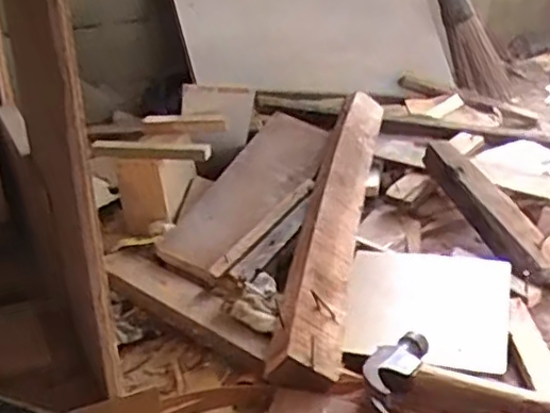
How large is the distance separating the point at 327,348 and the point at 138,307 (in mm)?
251

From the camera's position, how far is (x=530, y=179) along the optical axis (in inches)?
44.46

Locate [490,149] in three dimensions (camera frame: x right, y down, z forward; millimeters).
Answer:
(389, -103, 1190)

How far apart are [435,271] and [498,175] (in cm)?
34.5

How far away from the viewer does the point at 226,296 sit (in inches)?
31.65

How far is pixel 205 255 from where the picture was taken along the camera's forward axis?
831 mm

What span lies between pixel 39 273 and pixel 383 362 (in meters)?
0.496

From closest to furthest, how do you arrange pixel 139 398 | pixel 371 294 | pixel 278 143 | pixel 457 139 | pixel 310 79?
1. pixel 139 398
2. pixel 371 294
3. pixel 278 143
4. pixel 457 139
5. pixel 310 79

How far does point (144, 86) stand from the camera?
4.862 feet

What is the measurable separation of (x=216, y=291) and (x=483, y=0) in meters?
1.342

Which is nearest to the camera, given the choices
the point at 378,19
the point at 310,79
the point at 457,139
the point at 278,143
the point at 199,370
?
the point at 199,370

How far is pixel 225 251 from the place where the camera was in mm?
834

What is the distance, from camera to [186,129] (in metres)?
0.939

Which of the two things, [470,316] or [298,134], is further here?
[298,134]

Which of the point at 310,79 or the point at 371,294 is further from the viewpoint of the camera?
the point at 310,79

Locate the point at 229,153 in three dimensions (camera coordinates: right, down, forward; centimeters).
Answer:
(-7.0, -8.1, 100.4)

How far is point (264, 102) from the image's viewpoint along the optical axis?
1.154 meters

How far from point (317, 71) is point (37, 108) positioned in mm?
786

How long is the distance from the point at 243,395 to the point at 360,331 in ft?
0.497

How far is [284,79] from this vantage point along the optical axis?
1.359m

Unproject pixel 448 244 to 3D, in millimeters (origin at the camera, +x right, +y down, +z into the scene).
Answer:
(255, 56, 971)

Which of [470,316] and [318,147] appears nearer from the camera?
[470,316]

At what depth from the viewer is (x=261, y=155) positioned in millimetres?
1018
